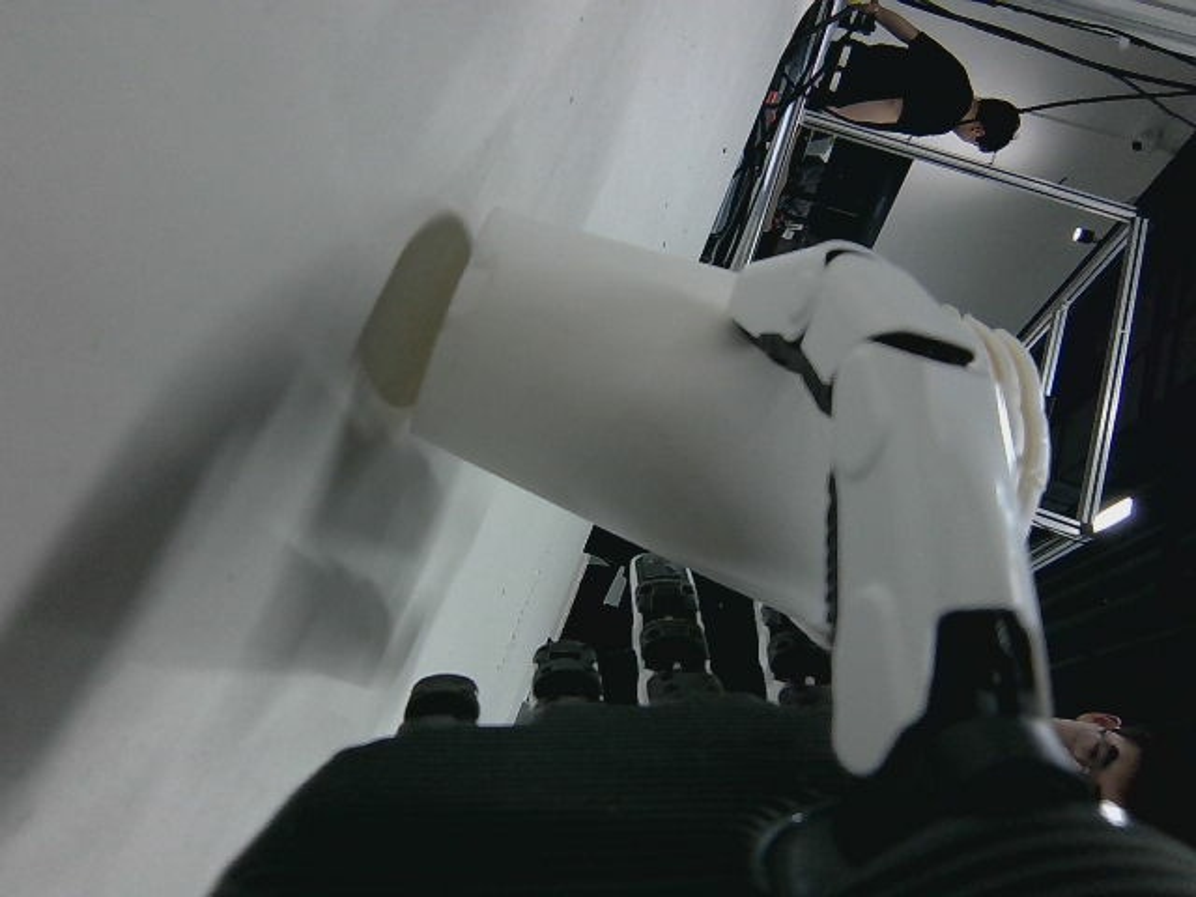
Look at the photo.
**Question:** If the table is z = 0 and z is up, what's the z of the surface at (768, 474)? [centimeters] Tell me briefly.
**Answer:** Its height is 7.9 cm.

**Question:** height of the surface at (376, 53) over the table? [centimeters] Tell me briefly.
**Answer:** It's 0.0 cm up.

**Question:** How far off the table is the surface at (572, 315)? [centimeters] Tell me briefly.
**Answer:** It's 3.7 cm up.

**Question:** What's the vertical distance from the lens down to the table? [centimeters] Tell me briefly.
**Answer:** It's 7.3 cm up.

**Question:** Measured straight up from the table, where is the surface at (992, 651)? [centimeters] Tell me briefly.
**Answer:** Its height is 10.0 cm.

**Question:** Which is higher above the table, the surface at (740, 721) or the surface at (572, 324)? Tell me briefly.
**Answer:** The surface at (740, 721) is higher.

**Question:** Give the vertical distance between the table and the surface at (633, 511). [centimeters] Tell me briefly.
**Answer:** Its height is 5.8 cm.

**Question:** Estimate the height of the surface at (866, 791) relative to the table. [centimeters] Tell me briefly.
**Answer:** It's 9.4 cm up.

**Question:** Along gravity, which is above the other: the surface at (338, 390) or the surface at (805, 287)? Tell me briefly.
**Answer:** It's the surface at (805, 287).

